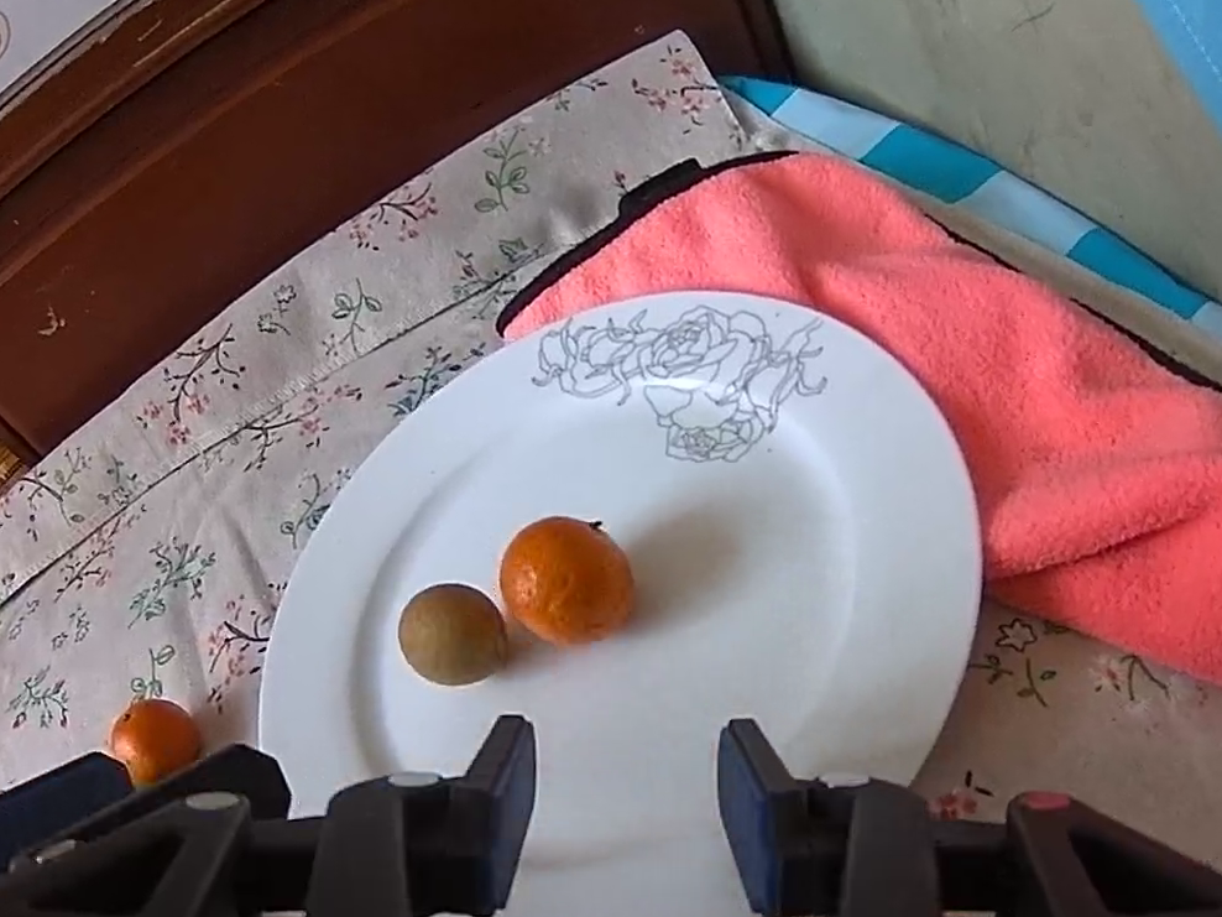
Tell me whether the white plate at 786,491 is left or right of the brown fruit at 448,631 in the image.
right
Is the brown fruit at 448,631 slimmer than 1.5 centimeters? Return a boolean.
false
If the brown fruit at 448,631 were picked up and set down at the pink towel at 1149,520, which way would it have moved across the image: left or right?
right
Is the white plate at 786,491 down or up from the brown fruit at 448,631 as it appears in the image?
up
